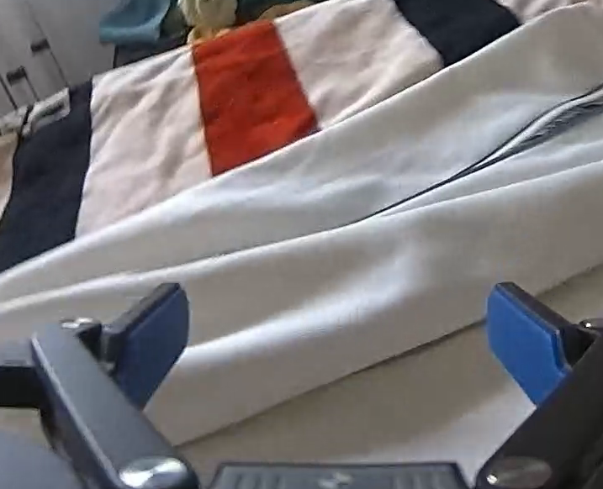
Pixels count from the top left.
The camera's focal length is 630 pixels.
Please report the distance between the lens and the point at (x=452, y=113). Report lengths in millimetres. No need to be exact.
About 425 millimetres

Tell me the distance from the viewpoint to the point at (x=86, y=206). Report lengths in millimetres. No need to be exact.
About 493 millimetres

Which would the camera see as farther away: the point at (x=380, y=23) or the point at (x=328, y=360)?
The point at (x=380, y=23)

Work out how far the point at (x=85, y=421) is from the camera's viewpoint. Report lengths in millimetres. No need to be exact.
About 72 millimetres

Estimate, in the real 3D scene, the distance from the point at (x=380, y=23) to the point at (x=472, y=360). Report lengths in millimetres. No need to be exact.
About 392 millimetres

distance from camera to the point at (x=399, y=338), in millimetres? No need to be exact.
About 277 millimetres

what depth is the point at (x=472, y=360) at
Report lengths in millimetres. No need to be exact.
About 266 millimetres

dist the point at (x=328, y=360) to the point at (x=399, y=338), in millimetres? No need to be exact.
About 33 millimetres

